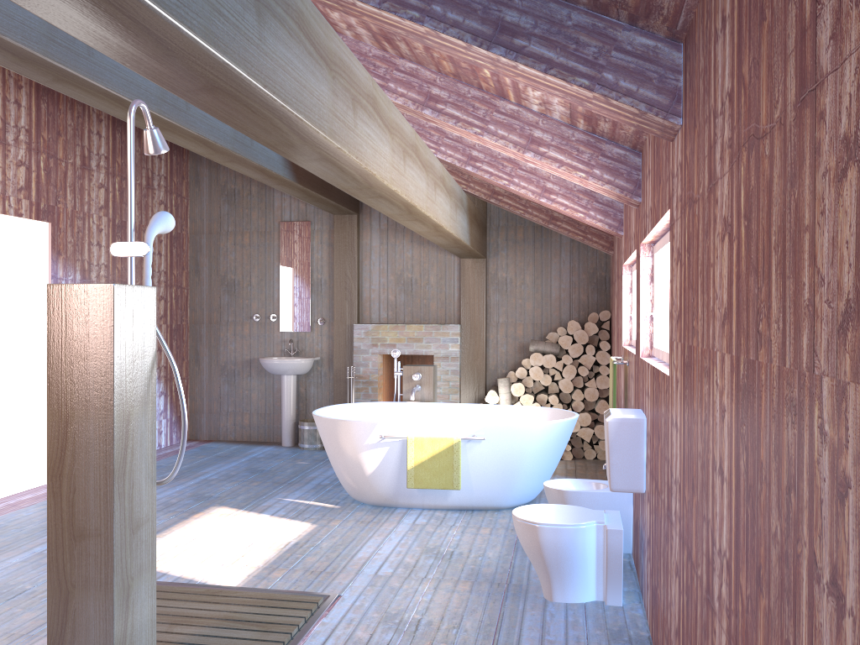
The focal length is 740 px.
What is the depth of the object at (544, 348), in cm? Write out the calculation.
Endpoints: (529, 348), (563, 353)
Actual size ≈ 33.8 cm
Size in the image = √((563 − 529)² + (353 − 348)²) = 34 px
Depth = focal length × actual size ÷ size in the image = 740 × 33.8 ÷ 34 = 735.6 cm
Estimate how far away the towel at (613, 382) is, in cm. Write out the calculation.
Endpoints: (613, 356), (613, 407)
Actual size ≈ 34.3 cm
Size in the image = 407 − 356 = 51 px
Depth = focal length × actual size ÷ size in the image = 740 × 34.3 ÷ 51 = 497.7 cm
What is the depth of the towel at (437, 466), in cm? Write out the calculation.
Endpoints: (407, 463), (460, 463)
Actual size ≈ 36.5 cm
Size in the image = 460 − 407 = 53 px
Depth = focal length × actual size ÷ size in the image = 740 × 36.5 ÷ 53 = 509.6 cm
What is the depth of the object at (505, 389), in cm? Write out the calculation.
Endpoints: (504, 377), (506, 404)
Actual size ≈ 26.8 cm
Size in the image = √((506 − 504)² + (404 − 377)²) = 27 px
Depth = focal length × actual size ÷ size in the image = 740 × 26.8 ÷ 27 = 734.5 cm
